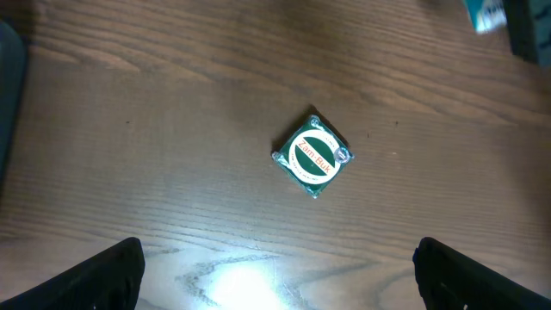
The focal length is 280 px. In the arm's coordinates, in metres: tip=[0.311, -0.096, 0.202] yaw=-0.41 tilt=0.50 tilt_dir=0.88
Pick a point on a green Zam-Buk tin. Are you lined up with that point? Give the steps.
Green Zam-Buk tin: at (314, 155)
Going straight down, the gripper lands at: (248, 190)
Error right in the image: about 0.067 m
Error up in the image: about 0.039 m
Image right, in the arm's axes = (cos(yaw), sin(yaw)) = (cos(-0.41), sin(-0.41)) = (0.917, -0.399)
Image up, in the arm's axes = (-sin(yaw), cos(yaw)) = (0.399, 0.917)
Move = error right * image right + error up * image up = 0.067 * (0.917, -0.399) + 0.039 * (0.399, 0.917) = (0.077, 0.009) m
Target = tip + move = (0.311, -0.096) + (0.077, 0.009) = (0.388, -0.087) m
Distance to move = sqrt(0.077^2 + 0.009^2) = 0.078 m
Lined up (within 0.02 m)? 0.078 >= 0.02, so no
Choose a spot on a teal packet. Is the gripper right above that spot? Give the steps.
Teal packet: at (491, 20)
Going straight down, the gripper lands at: (248, 190)
Error right in the image: about 0.209 m
Error up in the image: about 0.159 m
Image right, in the arm's axes = (cos(yaw), sin(yaw)) = (cos(-0.41), sin(-0.41)) = (0.917, -0.399)
Image up, in the arm's axes = (-sin(yaw), cos(yaw)) = (0.399, 0.917)
Move = error right * image right + error up * image up = 0.209 * (0.917, -0.399) + 0.159 * (0.399, 0.917) = (0.255, 0.062) m
Target = tip + move = (0.311, -0.096) + (0.255, 0.062) = (0.566, -0.034) m
Distance to move = sqrt(0.255^2 + 0.062^2) = 0.262 m
Lined up (within 0.02 m)? 0.262 >= 0.02, so no
